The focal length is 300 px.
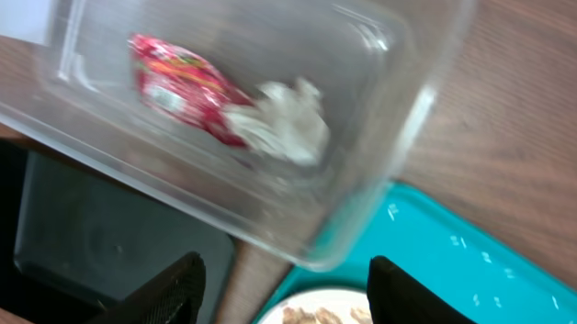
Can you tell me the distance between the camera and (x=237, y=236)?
30.5 cm

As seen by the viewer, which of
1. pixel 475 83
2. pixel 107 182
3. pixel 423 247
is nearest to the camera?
pixel 475 83

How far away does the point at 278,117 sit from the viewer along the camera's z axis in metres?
0.258

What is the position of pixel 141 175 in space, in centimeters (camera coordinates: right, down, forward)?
(-15.2, 1.4, 30.8)

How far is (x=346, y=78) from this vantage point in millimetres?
261

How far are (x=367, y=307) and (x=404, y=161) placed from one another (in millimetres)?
144

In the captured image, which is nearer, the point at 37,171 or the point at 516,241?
the point at 516,241

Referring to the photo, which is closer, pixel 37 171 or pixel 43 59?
pixel 43 59

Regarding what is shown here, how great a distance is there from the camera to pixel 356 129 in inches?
10.51

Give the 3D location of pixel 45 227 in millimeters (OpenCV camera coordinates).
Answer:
(-280, 75, 339)

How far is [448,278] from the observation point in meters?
0.276

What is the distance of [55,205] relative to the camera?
33.2 cm

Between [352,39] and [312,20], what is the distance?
38mm

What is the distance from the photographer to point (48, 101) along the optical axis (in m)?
0.313

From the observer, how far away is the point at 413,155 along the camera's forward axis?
26.6 centimetres

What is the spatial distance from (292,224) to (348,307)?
0.095m

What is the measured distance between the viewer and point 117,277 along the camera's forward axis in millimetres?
335

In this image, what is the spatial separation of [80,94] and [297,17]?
233 mm

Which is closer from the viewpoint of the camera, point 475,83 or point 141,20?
point 475,83

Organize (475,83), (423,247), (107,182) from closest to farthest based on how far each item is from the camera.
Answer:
(475,83), (423,247), (107,182)

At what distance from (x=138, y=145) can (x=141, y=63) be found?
9.1 centimetres

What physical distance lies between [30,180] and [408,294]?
41.2 centimetres

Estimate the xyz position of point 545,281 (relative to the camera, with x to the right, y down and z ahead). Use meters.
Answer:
(0.220, 0.102, 0.254)
